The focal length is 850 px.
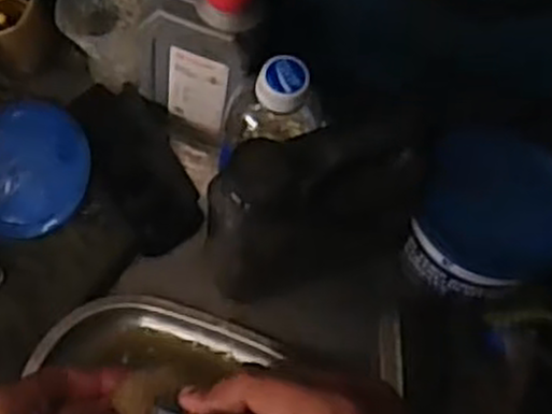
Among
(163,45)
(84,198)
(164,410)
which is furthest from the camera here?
(84,198)

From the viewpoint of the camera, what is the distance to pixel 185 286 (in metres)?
0.623

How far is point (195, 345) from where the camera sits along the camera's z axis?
600 millimetres

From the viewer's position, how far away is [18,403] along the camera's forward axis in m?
0.434

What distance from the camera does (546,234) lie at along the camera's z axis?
1.883 ft

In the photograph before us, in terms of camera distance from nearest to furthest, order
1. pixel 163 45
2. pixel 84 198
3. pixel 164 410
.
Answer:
1. pixel 164 410
2. pixel 163 45
3. pixel 84 198

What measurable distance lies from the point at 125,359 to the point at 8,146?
0.178 m

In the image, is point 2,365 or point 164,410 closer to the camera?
point 164,410

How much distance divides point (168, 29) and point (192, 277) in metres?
0.191

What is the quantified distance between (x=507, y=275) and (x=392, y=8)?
19.3cm

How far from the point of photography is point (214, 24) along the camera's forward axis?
0.520m

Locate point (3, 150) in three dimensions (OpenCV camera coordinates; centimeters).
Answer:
(-20.2, -4.2, 60.8)

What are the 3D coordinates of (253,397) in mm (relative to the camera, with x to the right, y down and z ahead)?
(-12, 91, 416)

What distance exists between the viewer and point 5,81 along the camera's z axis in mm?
667

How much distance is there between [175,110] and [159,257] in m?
0.112

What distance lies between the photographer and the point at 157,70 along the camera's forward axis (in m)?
0.591

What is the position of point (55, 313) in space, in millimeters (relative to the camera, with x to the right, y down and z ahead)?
(-155, 75, 586)

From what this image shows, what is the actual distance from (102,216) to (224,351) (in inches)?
5.09

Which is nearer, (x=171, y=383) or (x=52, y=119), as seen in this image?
(x=171, y=383)

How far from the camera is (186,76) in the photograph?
0.576 m

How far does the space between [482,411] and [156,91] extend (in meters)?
0.315

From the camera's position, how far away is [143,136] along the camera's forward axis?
24.53 inches

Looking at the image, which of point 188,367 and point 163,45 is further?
point 163,45
